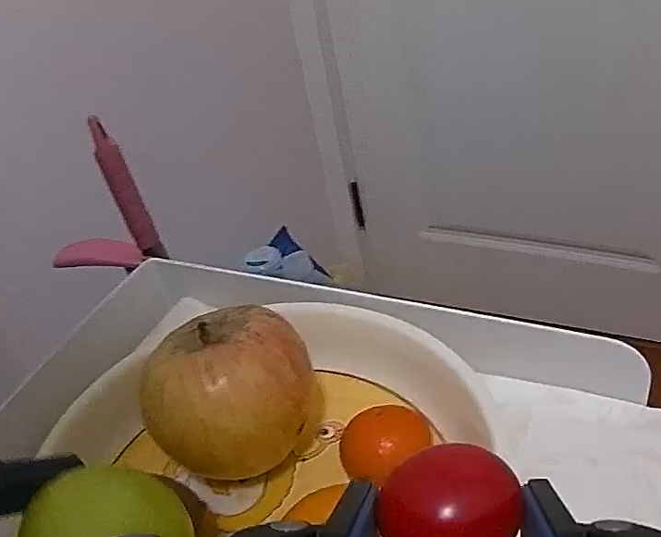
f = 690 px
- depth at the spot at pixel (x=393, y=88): 1245 mm.
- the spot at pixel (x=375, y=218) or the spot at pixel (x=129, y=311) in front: The spot at pixel (x=129, y=311).
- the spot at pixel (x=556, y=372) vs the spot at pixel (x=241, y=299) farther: The spot at pixel (x=241, y=299).
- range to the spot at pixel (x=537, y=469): 261 mm.
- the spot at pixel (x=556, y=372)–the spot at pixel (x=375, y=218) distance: 1179 mm.
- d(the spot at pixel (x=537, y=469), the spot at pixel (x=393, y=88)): 1068 mm.
